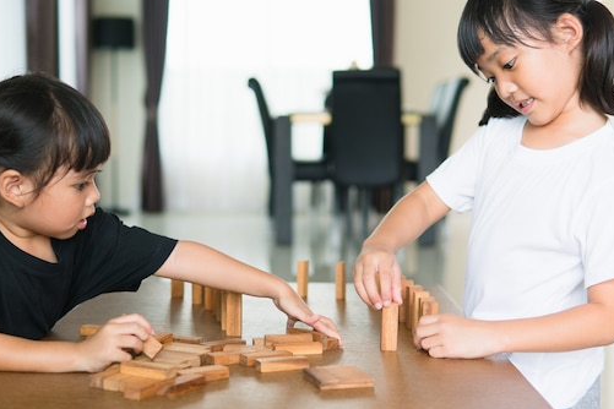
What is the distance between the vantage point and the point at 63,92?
1.29 meters

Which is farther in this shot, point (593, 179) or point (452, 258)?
point (452, 258)

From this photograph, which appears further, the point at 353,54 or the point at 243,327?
the point at 353,54

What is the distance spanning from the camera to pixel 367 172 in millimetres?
5992

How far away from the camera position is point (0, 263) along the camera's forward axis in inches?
50.0

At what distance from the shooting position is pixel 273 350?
1.12 meters

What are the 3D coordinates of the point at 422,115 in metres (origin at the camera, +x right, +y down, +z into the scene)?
(0.75, -0.58, 6.33)

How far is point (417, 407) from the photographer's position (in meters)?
0.92

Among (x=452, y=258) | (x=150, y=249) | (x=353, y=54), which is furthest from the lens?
(x=353, y=54)

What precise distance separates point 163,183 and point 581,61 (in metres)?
7.83

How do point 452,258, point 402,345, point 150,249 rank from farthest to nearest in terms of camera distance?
point 452,258 > point 150,249 > point 402,345

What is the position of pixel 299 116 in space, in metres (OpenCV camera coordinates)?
(-0.05, -0.57, 6.29)

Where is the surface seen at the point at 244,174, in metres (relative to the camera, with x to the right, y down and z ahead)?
(-0.59, -0.28, 9.09)

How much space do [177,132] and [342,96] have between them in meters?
3.45

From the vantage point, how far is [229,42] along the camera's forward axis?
9.01 m

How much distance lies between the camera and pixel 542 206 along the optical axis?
1375 millimetres

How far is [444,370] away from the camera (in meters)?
1.07

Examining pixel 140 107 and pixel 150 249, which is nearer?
pixel 150 249

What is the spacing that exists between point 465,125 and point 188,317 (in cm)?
815

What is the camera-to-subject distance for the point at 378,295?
51.8 inches

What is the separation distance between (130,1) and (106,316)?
7.99 metres

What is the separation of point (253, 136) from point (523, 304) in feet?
25.6

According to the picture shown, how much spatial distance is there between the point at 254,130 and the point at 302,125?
0.45 metres
